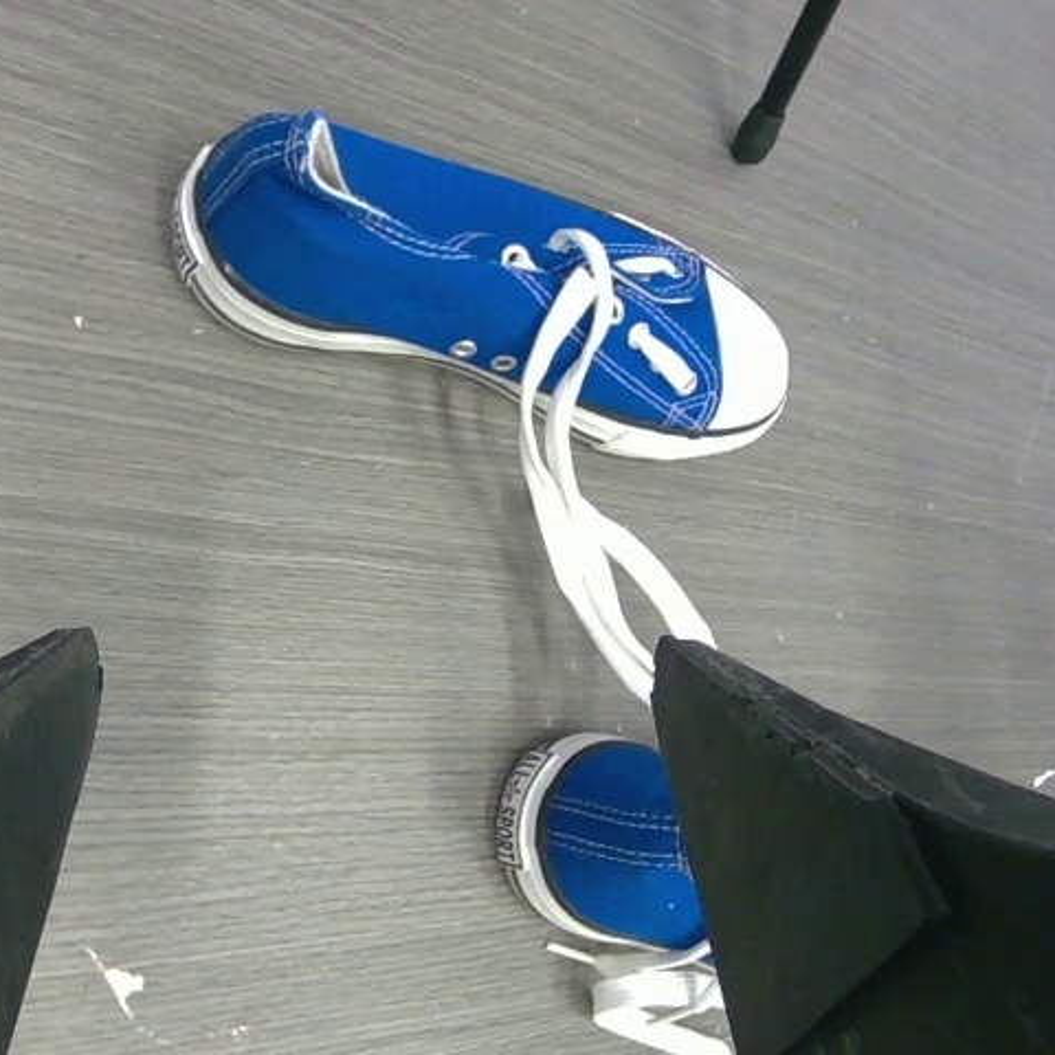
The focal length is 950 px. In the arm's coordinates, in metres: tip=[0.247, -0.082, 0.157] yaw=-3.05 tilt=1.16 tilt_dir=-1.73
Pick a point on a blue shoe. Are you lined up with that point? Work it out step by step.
Blue shoe: pixel (359, 247)
Going straight down, the gripper lands at: (122, 689)
Gap right in the image: about 0.044 m
Gap up in the image: about 0.122 m
Image right, in the arm's axes = (cos(yaw), sin(yaw)) = (cos(-3.05), sin(-3.05)) = (-0.996, -0.091)
Image up, in the arm's axes = (-sin(yaw), cos(yaw)) = (0.091, -0.996)
Move = gap right * image right + gap up * image up = 0.044 * (-0.996, -0.091) + 0.122 * (0.091, -0.996) = (-0.033, -0.126) m
Target = tip + move = (0.247, -0.082) + (-0.033, -0.126) = (0.214, -0.208) m
Distance to move = sqrt((-0.033)^2 + (-0.126)^2) = 0.130 m
Lined up (within 0.02 m)? 0.130 >= 0.02, so no
